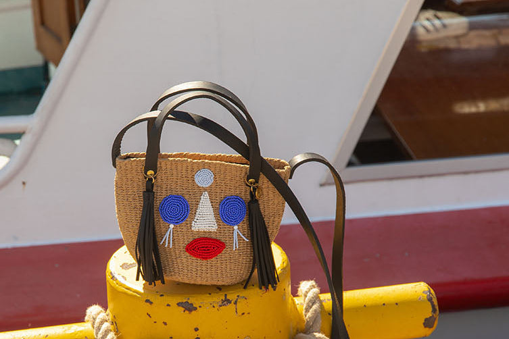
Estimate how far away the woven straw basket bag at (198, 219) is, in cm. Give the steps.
Edge pixels: (115, 209), (284, 209)
Actual size ≈ 23.4 cm
Apparent size = 284 - 115 = 169 px
Focal length ≈ 1840 px
Distance from the camera = focal length * actual size / apparent size = 1840 * 23.4 / 169 = 254.8 cm
